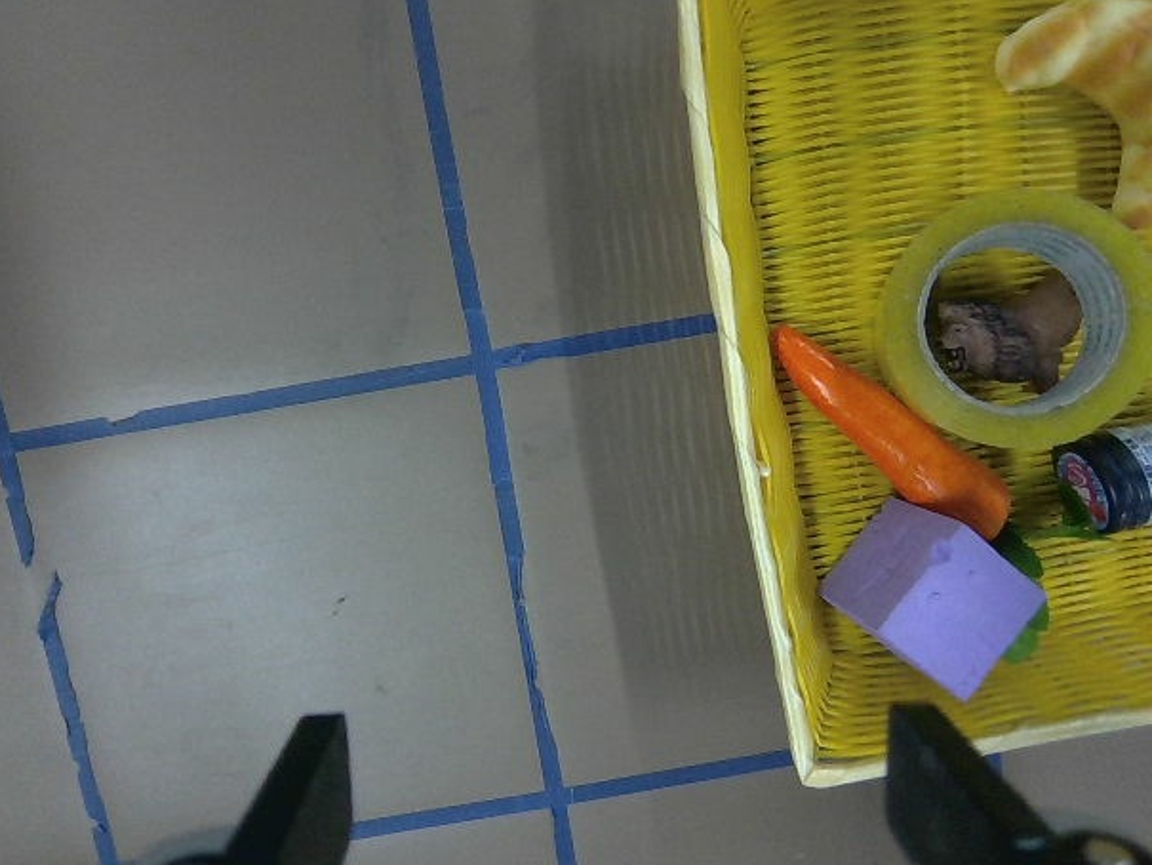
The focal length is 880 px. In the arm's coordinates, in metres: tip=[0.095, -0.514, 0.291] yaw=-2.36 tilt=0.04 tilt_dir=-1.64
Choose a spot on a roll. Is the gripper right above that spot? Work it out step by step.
Roll: pixel (1103, 260)
Where the gripper would land: (557, 482)
Offset right in the picture ≈ 0.227 m
Offset up in the picture ≈ 0.098 m
Picture right, in the arm's axes = (cos(yaw), sin(yaw)) = (cos(-2.36), sin(-2.36)) = (-0.710, -0.704)
Picture up, in the arm's axes = (-sin(yaw), cos(yaw)) = (0.704, -0.710)
Move = offset right · picture right + offset up · picture up = 0.227 · (-0.710, -0.704) + 0.098 · (0.704, -0.710) = (-0.092, -0.229) m
Target = tip + move = (0.095, -0.514) + (-0.092, -0.229) = (0.003, -0.743) m
Length of the move = √((-0.092)² + (-0.229)²) = 0.247 m
Lined up (within 0.02 m)? 0.247 ≥ 0.02, so no
